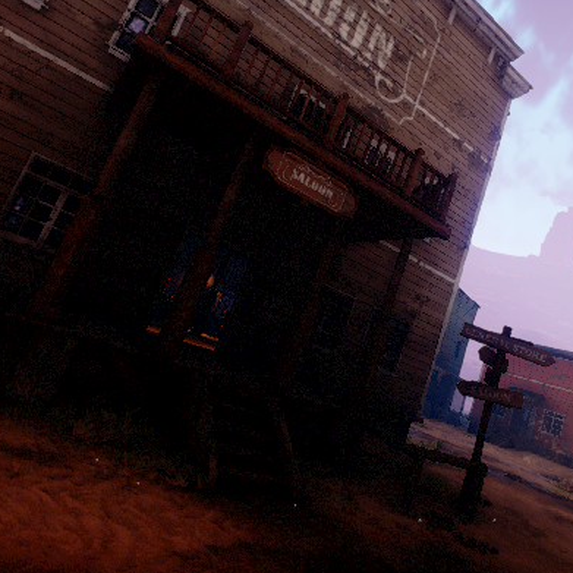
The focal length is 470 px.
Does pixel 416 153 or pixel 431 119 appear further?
pixel 431 119

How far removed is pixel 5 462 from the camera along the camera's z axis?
4.47 metres

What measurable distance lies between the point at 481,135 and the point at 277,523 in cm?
1273

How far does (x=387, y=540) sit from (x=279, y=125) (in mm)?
5749

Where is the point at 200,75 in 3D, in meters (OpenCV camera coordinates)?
(-1.14, -2.93, 6.50)

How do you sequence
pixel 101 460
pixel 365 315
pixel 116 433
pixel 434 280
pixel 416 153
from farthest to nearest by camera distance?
pixel 434 280, pixel 365 315, pixel 416 153, pixel 116 433, pixel 101 460

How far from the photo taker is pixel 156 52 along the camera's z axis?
6227 millimetres

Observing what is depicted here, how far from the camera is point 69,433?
227 inches

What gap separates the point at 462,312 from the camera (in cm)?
4125

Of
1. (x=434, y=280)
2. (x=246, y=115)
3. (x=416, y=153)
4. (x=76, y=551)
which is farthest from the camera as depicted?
(x=434, y=280)

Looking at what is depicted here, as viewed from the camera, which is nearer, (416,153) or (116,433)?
(116,433)

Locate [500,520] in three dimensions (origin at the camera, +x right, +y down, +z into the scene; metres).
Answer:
(3.97, 4.26, 8.44)

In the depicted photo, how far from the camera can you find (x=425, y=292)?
12.9 meters

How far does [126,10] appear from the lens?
29.7 ft

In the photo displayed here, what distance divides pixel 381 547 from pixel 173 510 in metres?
2.32

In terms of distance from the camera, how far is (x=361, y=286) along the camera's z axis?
11897mm

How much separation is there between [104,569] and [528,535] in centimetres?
753

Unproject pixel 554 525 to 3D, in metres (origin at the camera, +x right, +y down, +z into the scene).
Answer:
(5.78, 5.08, 9.70)

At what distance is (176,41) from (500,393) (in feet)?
25.5

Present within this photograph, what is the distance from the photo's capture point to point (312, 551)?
4606 mm

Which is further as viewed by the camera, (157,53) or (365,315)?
(365,315)

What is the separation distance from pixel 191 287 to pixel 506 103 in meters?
12.5

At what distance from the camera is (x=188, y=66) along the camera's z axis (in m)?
6.42
